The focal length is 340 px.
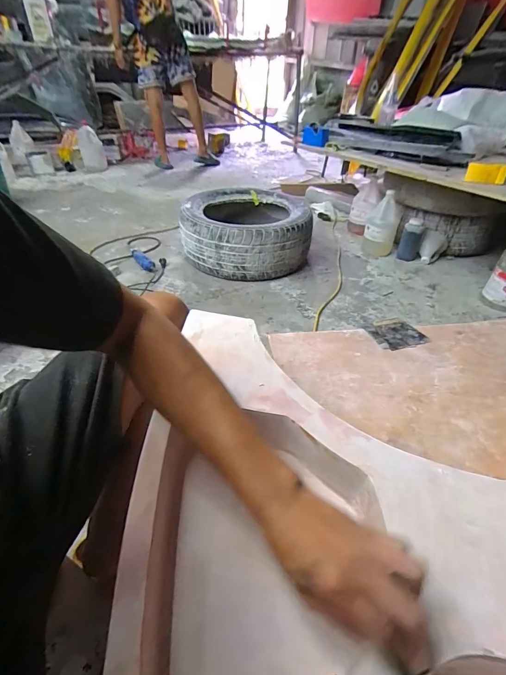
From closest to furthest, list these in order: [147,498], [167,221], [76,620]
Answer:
1. [147,498]
2. [76,620]
3. [167,221]

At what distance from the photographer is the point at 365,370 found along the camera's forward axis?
2.255ft

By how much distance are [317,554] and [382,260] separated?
1724 mm

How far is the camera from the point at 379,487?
1.134 feet

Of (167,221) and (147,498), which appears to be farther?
(167,221)

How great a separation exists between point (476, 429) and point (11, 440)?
2.307 ft

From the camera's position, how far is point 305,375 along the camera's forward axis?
66.8 cm

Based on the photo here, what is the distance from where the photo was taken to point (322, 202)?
2.19 m

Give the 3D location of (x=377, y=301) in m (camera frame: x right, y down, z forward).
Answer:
(0.521, -0.145, 1.422)

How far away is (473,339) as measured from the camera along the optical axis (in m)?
0.79

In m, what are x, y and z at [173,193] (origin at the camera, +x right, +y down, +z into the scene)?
(-0.543, -0.979, 2.448)

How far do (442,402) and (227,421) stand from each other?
0.49 m

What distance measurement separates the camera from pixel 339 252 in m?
1.81

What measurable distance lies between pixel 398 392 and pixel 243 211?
1.34m

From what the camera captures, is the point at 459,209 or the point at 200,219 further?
the point at 459,209

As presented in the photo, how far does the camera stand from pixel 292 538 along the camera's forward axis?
0.27 meters

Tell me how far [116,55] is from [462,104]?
2.12m

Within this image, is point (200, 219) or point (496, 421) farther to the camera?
point (200, 219)

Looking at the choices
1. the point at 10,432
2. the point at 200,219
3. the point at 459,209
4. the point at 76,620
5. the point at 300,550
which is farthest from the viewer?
the point at 459,209

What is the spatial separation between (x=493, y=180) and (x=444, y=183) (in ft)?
0.53

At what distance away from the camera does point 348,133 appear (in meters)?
1.92

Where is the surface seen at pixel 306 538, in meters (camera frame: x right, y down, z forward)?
(0.044, 0.163, 0.262)

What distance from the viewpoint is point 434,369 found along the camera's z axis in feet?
2.30
